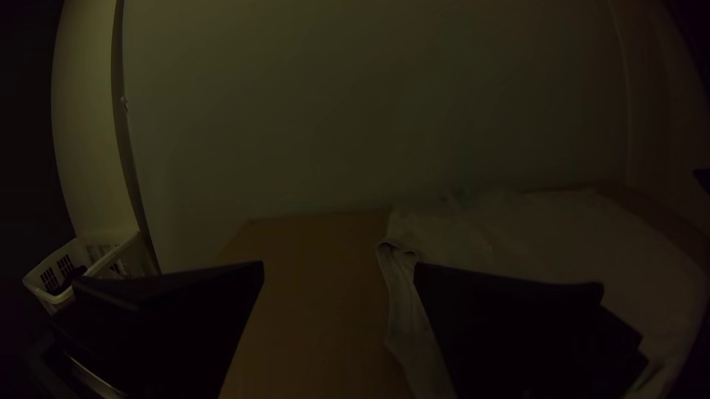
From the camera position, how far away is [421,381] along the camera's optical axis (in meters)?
0.163

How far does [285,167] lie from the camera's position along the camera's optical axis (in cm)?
56.2

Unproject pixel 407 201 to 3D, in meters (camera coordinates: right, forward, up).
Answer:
(0.152, 0.559, 0.002)

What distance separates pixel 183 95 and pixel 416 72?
548 millimetres

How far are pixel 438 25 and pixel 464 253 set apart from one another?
49.2 centimetres

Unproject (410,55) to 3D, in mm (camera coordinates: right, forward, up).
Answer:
(155, 475, 322)

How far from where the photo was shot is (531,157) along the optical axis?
54.9cm

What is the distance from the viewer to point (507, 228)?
0.373 metres

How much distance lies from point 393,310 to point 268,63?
523 mm

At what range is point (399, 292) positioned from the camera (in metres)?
0.279

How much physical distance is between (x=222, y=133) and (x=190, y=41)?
26.2 cm

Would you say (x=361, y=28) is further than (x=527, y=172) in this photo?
No

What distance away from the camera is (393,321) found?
238 millimetres

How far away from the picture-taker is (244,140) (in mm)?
539

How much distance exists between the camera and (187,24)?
1.421 ft

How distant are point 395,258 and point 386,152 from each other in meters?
0.279

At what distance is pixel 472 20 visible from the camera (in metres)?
0.434

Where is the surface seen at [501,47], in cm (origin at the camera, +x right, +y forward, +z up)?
(40.6, 45.3, 38.8)

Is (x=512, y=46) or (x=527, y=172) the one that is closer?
(x=512, y=46)

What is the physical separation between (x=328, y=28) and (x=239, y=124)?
28.9 centimetres

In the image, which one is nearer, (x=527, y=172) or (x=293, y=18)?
(x=293, y=18)
